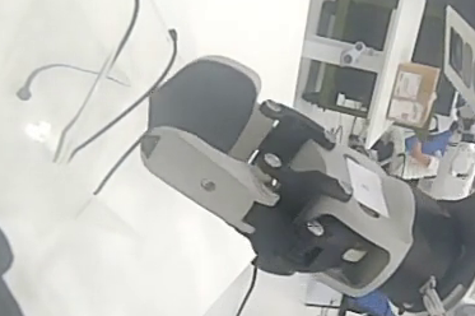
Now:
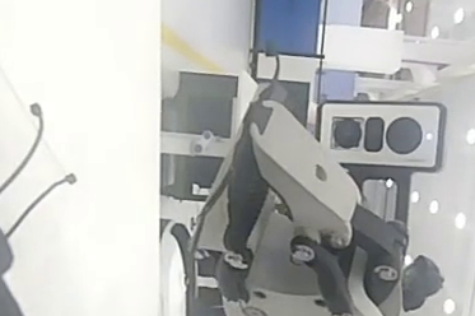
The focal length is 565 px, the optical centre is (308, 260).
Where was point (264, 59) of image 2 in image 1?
out of view
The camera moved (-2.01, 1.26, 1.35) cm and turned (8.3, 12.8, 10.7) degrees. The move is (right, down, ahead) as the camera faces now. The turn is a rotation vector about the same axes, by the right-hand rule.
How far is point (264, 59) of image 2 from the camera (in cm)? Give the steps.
Same point in image 1: out of view, so can't triangulate
Estimated depth ~ 497.2 cm
